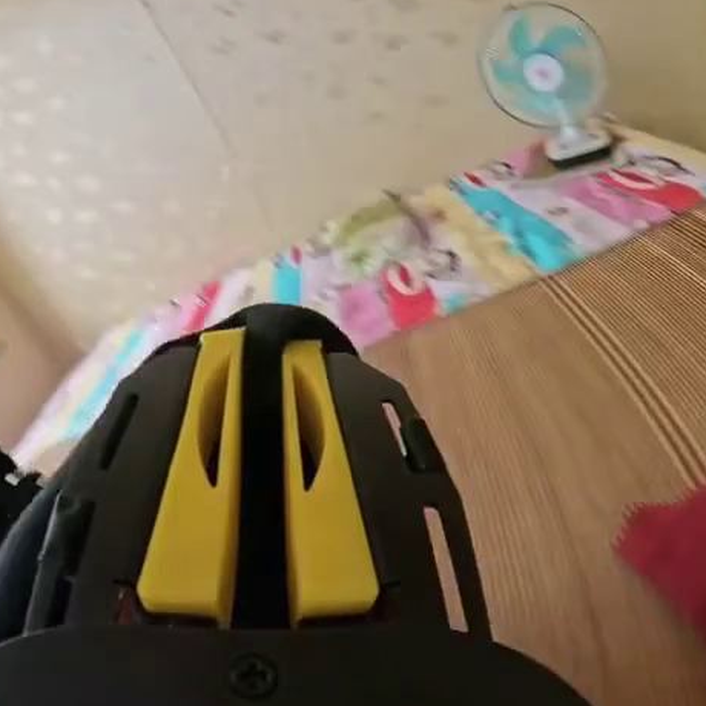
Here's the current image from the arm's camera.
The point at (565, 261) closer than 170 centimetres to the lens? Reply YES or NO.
YES
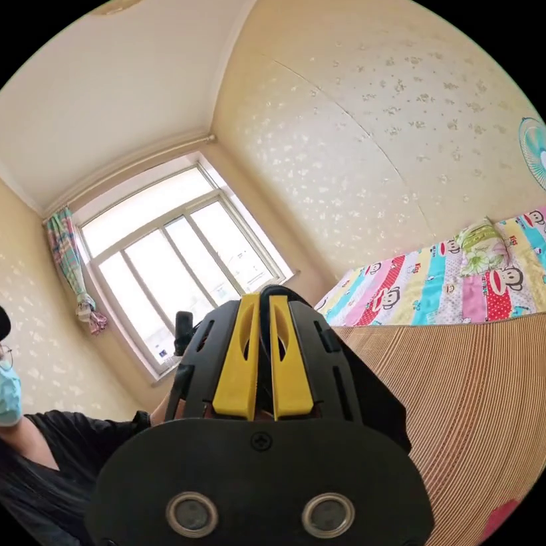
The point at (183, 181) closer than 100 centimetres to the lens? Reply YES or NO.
NO
